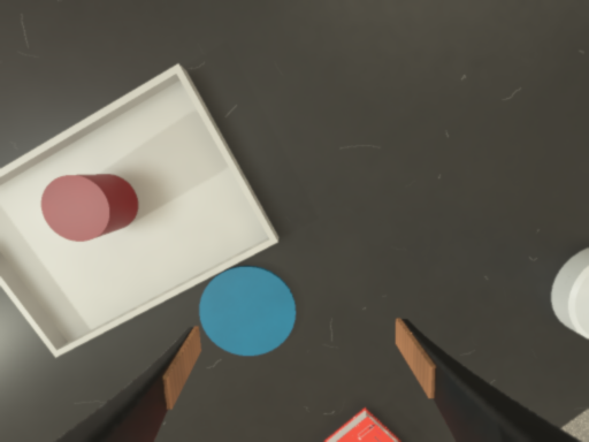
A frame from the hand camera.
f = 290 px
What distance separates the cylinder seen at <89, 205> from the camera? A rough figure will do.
Depth: 8 in.
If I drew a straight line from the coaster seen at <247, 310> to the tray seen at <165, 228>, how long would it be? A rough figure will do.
4 in
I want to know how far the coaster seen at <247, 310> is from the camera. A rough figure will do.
The coaster seen at <247, 310> sits about 11 in away.
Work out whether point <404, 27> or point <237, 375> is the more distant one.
Point <237, 375> is more distant.
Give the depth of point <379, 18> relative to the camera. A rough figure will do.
Approximately 9 in.
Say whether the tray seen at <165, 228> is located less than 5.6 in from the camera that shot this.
nope
